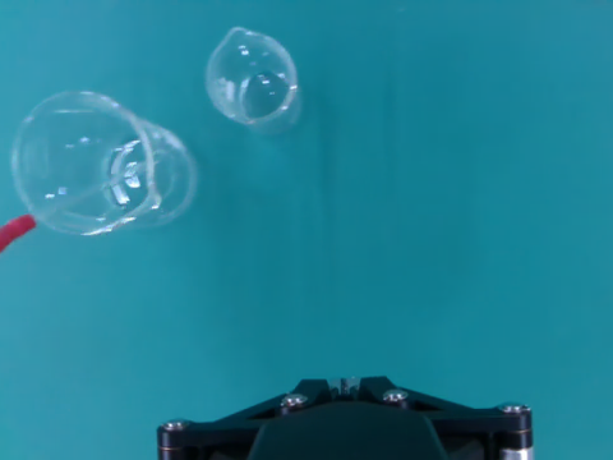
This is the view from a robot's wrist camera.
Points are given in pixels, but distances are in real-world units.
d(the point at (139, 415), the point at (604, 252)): 15.4 in
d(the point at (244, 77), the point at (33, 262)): 9.0 in
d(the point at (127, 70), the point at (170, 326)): 8.1 in
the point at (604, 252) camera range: 16.8 in
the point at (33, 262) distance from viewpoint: 19.3 in
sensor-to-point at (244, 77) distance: 18.1 in
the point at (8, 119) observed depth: 19.2 in
